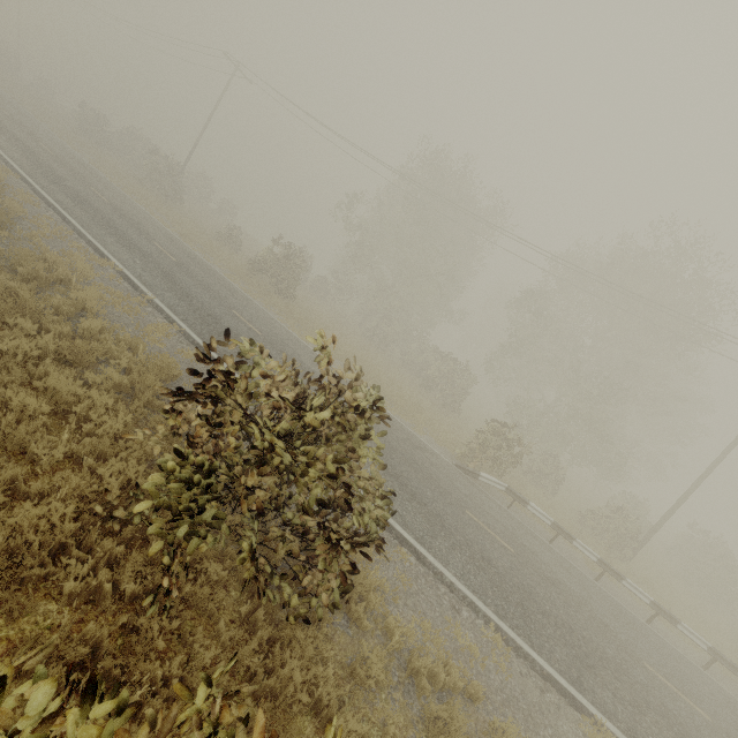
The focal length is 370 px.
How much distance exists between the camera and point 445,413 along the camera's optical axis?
24.3m

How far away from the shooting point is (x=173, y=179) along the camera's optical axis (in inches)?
1201

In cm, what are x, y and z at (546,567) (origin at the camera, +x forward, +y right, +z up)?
(1163, 558, -627)

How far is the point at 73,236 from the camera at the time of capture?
41.6 feet

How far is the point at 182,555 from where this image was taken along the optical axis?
5.17 meters

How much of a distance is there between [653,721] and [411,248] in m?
28.4

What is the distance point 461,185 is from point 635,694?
28.4 m

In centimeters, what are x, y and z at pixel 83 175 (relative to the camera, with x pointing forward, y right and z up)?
(2020, -1563, 1058)

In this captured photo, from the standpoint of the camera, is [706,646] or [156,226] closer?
[706,646]

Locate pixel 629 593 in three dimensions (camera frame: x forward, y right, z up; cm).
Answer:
(1523, 1073, -925)

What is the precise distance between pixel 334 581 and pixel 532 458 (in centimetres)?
1962

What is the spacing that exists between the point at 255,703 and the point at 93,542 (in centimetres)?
273

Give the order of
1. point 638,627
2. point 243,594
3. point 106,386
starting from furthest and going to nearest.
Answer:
point 638,627
point 106,386
point 243,594

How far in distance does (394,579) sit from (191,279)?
14.0 m

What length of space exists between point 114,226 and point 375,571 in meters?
17.0

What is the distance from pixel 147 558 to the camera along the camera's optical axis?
4809 mm

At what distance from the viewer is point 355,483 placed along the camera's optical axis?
4578mm

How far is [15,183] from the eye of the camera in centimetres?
1377

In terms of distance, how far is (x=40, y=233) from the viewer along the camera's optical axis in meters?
11.3

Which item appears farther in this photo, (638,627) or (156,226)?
(156,226)

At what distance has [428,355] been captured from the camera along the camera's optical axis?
26.7 meters

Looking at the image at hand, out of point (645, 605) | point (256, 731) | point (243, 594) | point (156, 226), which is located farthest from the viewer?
point (156, 226)

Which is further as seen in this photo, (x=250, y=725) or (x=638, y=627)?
(x=638, y=627)
